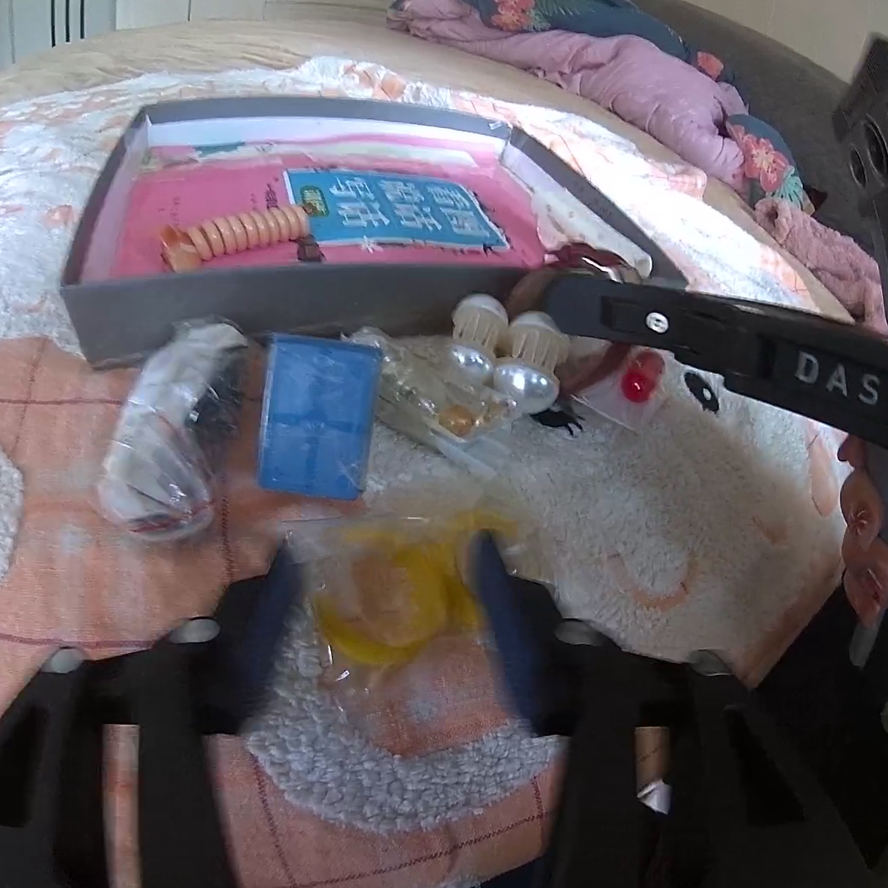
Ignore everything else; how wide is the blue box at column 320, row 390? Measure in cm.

3.0 centimetres.

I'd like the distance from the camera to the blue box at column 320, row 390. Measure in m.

0.121 metres.

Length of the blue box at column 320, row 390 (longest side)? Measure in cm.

4.3 centimetres.

